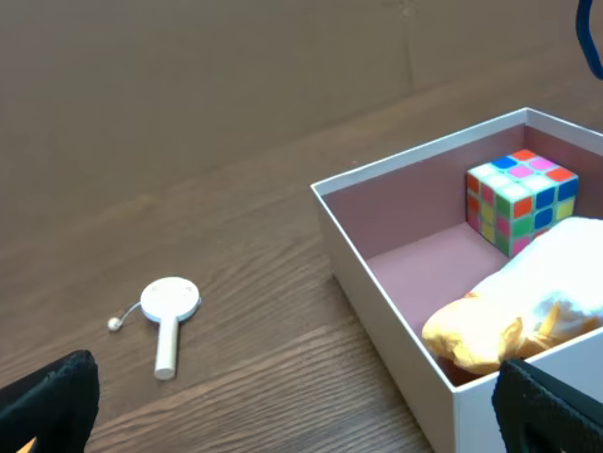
<question>Estimate the camera's range to the point at [552, 174]. Answer in cm.</question>
<answer>30.5</answer>
<question>Camera distance of the point at [491, 27] (cm)?</question>
<answer>61.7</answer>
<question>Could you check if the point at [74, 287] is closer to the camera than 20 cm? Return a boolean.</question>
<answer>false</answer>
<question>What's the z-distance of the point at [315, 409] from the camera (cm)?</question>
<answer>25.8</answer>
<question>How far away from the viewer does the point at [452, 145] sit (cm)?</question>
<answer>32.3</answer>
<question>What's the depth to the point at [42, 325] (cm)?</question>
<answer>39.9</answer>
<question>How far is the point at [57, 105] from me, looking through this camera (cm)?</question>
<answer>50.2</answer>
<question>Could you work out the distance between the point at [552, 174] and the point at [452, 145] (cm)?</question>
<answer>7.5</answer>
